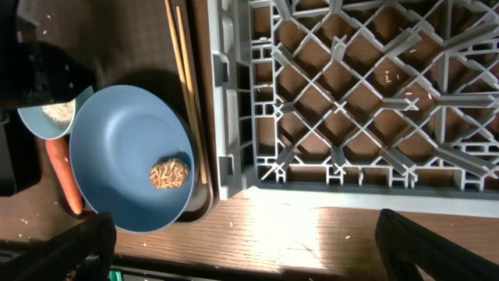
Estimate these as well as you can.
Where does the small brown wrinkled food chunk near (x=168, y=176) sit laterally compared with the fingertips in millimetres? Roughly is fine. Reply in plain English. Maybe 110 mm to the left.
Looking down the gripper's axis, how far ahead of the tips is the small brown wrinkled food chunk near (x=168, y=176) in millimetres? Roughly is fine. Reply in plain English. Estimated 225 mm.
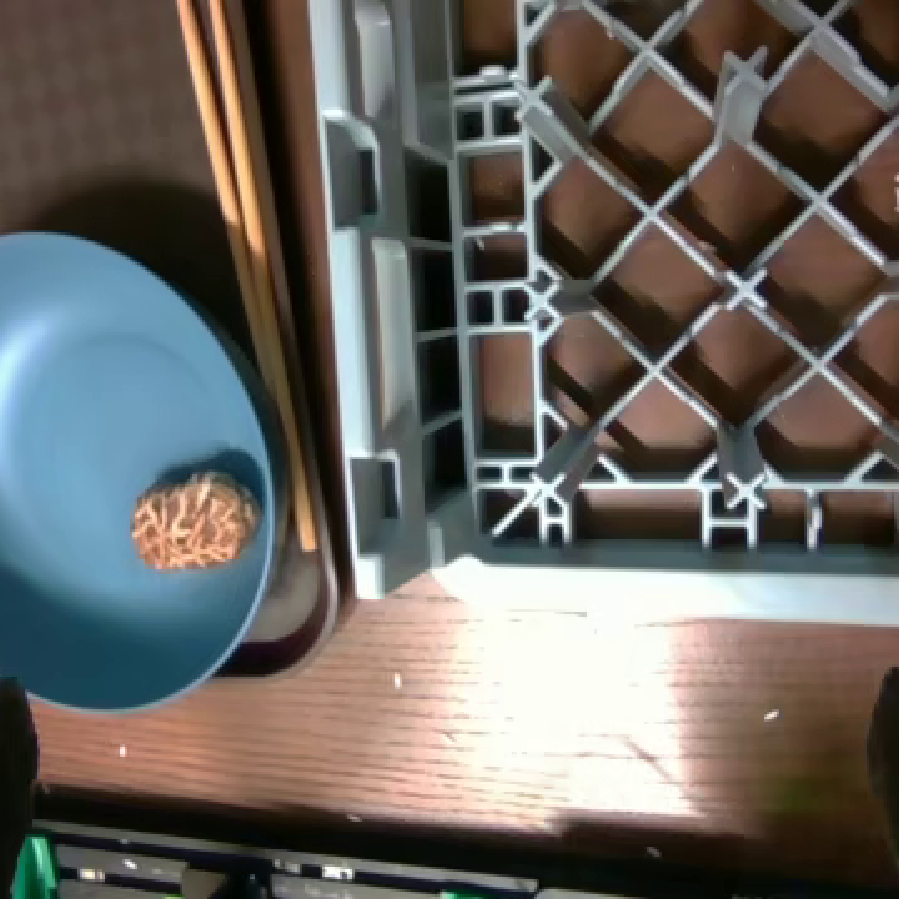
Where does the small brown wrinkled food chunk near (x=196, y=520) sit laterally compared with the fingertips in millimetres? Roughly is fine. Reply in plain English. Maybe 111 mm to the left.
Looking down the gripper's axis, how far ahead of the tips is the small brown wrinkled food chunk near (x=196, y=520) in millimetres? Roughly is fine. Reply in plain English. Estimated 225 mm.
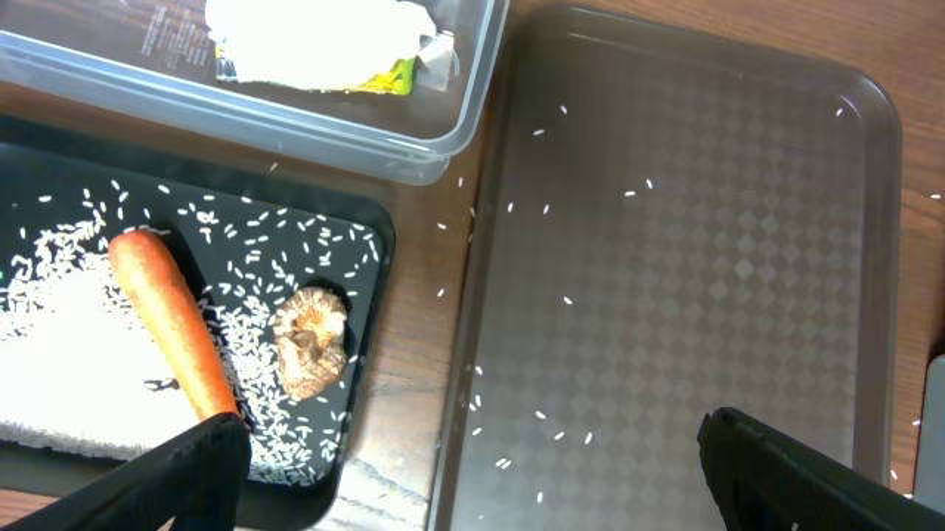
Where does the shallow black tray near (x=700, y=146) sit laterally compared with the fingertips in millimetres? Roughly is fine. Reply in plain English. Maybe 160 mm to the right.
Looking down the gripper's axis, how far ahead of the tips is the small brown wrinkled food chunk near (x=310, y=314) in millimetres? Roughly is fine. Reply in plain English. Estimated 170 mm.
